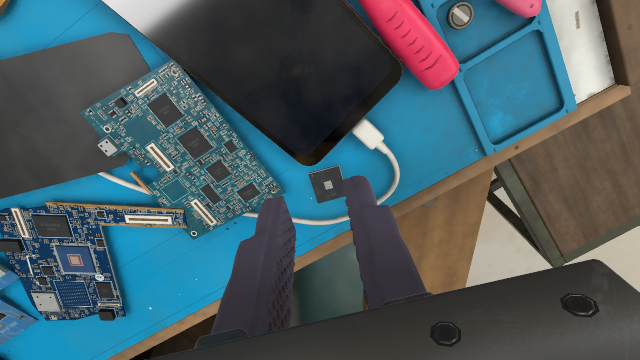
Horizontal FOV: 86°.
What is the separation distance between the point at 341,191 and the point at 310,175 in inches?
0.85

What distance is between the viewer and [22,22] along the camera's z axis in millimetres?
165

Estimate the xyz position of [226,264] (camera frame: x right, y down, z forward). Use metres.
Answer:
(-0.062, 0.056, 0.229)

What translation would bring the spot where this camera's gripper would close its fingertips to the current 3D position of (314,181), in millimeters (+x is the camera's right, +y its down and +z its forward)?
(-3, -11, 51)

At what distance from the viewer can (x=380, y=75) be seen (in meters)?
0.171

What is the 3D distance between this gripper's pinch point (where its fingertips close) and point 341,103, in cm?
5.8

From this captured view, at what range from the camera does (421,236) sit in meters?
0.255

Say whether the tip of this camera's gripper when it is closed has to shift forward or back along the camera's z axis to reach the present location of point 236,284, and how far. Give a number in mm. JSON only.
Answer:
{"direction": "back", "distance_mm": 51}

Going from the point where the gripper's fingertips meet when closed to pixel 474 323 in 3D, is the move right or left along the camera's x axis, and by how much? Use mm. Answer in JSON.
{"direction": "right", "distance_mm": 25}

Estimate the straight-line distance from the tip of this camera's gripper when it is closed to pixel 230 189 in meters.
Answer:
0.071

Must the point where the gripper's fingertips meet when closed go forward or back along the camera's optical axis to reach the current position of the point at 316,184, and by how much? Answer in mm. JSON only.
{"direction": "forward", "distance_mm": 52}

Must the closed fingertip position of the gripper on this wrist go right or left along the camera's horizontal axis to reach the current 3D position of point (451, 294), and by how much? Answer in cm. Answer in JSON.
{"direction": "right", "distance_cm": 2.4}

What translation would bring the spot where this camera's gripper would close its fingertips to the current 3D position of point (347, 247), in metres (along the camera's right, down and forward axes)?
(0.062, 0.138, 0.607)

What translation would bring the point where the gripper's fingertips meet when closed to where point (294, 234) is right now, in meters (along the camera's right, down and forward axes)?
(-0.011, 0.012, -0.001)

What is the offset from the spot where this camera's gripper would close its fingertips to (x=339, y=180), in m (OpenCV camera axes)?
(0.012, -0.011, 0.051)

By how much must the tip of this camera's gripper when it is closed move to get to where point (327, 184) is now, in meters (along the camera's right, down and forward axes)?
(0.005, -0.009, 0.052)

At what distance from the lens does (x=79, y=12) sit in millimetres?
164

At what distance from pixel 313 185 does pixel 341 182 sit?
0.055 ft

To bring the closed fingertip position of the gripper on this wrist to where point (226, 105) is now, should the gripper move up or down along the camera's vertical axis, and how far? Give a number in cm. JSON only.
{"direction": "up", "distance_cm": 5.2}

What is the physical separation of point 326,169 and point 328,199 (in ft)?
0.065
